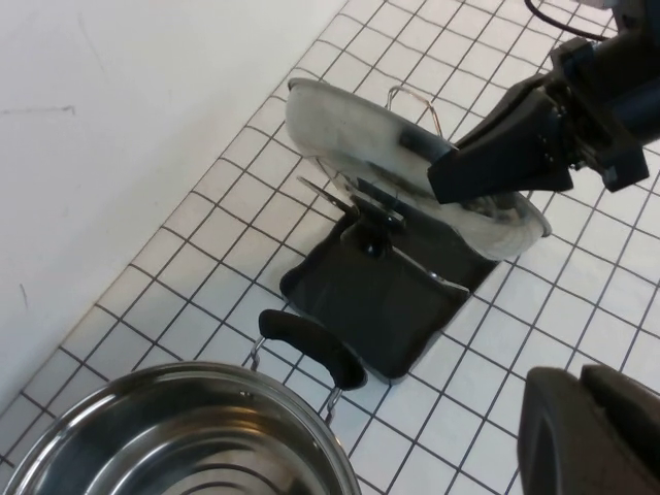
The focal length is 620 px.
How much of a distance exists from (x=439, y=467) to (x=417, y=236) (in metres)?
0.222

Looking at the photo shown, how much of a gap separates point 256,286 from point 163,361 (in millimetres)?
111

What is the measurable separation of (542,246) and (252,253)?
0.939 feet

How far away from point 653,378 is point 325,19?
1.714 feet

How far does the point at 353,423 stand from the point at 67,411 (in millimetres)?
231

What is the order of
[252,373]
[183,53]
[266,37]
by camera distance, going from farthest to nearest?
[266,37] → [183,53] → [252,373]

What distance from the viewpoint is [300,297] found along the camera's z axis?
59.7cm

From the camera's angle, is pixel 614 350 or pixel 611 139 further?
pixel 614 350

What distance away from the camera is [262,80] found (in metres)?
0.680

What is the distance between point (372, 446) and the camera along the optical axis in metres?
0.528

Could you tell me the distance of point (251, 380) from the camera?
0.443m

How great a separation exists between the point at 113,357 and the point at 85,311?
0.055 m

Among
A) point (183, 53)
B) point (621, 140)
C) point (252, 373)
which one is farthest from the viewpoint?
point (183, 53)

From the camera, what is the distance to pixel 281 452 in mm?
509

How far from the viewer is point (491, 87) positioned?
0.707 metres

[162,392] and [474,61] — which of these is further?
[474,61]

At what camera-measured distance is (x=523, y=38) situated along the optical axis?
73.8 centimetres

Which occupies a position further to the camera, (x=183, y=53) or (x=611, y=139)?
(x=183, y=53)

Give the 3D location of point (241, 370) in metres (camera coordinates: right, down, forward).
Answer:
(-0.060, 0.082, 0.442)

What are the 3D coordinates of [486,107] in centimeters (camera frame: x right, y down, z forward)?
(17.7, -16.5, 69.4)

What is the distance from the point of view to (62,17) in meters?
0.409

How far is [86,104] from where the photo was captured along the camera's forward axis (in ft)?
1.535

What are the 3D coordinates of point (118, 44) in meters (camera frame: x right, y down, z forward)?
(-0.155, -0.157, 0.467)
